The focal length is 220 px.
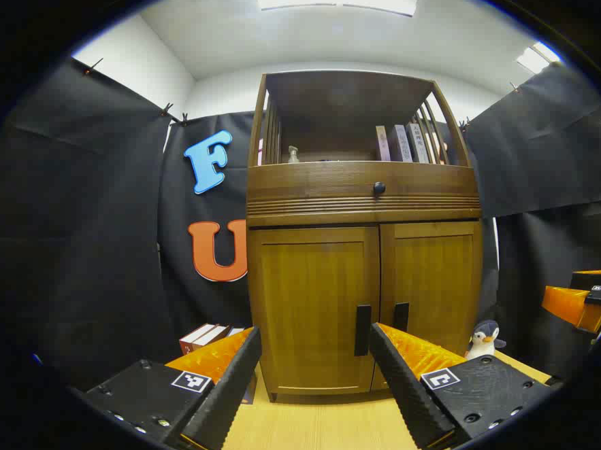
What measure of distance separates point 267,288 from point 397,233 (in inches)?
11.53

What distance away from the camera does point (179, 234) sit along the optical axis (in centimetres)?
86.4

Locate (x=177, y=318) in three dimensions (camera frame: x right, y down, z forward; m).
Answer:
(-0.598, 0.492, 0.827)

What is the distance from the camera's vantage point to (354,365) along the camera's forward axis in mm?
391

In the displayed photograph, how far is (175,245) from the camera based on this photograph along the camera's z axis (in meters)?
0.856

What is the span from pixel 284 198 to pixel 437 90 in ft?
2.095

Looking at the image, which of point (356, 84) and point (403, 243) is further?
point (356, 84)

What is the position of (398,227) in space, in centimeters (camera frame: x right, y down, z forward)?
(19.8, 0.4, 41.0)

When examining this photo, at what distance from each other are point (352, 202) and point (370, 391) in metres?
0.559

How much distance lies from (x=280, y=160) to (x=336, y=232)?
20.16 inches

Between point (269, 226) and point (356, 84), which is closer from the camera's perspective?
point (269, 226)

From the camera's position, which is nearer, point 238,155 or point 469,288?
point 469,288

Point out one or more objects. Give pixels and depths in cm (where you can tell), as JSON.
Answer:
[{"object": "shoe cabinet", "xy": [362, 271], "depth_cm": 40.9}, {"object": "round knob", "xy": [379, 187], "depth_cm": 40.5}, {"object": "pale wooden floor", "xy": [321, 427]}]

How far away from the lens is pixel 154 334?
2.167 ft

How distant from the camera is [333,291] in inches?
16.14

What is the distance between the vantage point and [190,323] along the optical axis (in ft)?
2.717

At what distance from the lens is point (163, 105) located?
849 millimetres

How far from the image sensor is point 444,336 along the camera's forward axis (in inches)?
15.06
